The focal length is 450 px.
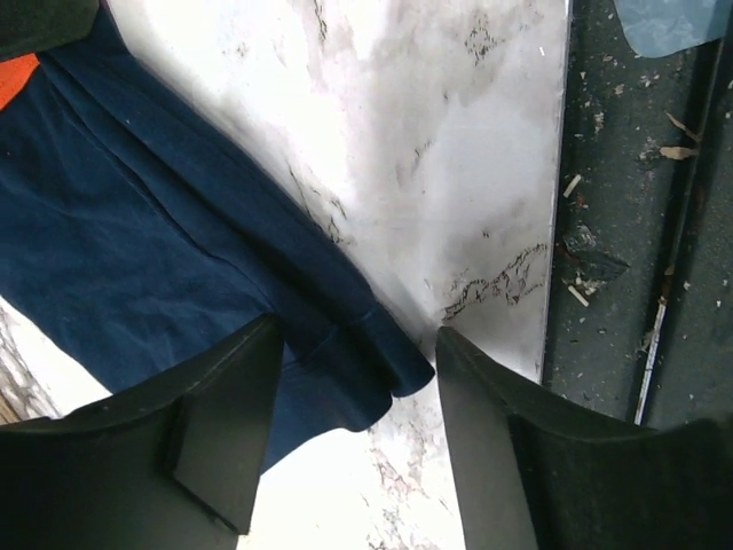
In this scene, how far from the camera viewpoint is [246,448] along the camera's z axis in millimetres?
112

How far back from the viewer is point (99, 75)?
0.450ft

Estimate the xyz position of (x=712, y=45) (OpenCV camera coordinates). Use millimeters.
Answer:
(74, -50, 95)

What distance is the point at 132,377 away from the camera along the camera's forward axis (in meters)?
0.222

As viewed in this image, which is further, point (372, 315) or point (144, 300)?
point (144, 300)

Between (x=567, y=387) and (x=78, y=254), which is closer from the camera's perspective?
(x=567, y=387)

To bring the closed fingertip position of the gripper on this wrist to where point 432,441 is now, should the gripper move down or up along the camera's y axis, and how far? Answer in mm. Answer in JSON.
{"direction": "down", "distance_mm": 46}

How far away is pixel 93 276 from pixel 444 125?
168mm

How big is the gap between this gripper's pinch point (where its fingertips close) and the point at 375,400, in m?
0.023

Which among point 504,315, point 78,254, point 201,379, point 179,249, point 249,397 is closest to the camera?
point 201,379

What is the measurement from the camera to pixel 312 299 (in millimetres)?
149

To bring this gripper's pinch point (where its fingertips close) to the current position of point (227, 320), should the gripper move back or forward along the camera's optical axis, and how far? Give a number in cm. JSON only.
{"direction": "forward", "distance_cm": 2.8}

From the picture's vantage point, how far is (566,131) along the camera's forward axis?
0.115m

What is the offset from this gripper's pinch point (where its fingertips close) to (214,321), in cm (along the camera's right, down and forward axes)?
(-5.7, -0.2, 3.3)

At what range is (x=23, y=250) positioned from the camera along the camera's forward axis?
0.200 meters

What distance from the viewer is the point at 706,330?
118 millimetres

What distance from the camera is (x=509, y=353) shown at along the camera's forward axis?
0.145 m

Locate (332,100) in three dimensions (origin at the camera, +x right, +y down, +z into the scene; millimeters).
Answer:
(-10, -51, 127)

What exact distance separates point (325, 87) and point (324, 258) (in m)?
0.051

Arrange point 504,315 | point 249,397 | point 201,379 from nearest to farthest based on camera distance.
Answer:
point 201,379 < point 249,397 < point 504,315

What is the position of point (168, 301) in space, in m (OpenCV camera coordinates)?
(-0.084, 0.009, 0.188)

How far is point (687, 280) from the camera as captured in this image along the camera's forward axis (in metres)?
0.113

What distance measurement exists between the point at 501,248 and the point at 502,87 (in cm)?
4.3

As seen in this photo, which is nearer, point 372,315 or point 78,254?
point 372,315

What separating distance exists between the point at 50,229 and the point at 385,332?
6.07 inches

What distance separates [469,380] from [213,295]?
4.57 inches
